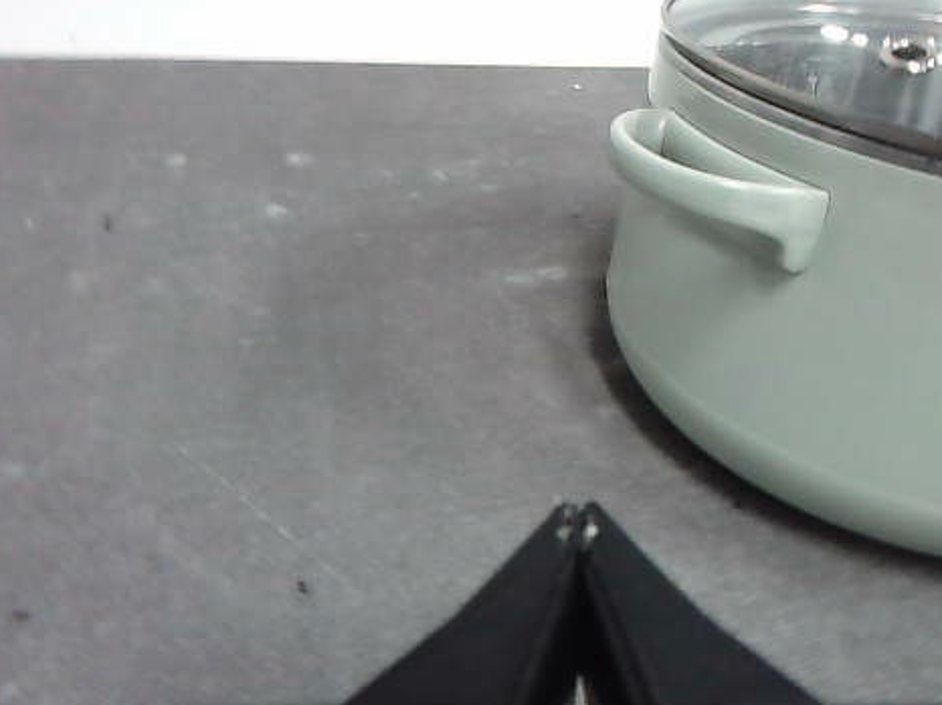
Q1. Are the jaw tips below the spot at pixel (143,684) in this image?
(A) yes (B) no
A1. (B) no

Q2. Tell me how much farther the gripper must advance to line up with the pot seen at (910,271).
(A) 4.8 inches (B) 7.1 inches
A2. (A) 4.8 inches

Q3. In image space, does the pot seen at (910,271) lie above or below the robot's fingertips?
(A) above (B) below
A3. (A) above

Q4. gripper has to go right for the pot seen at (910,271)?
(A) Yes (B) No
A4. (A) Yes

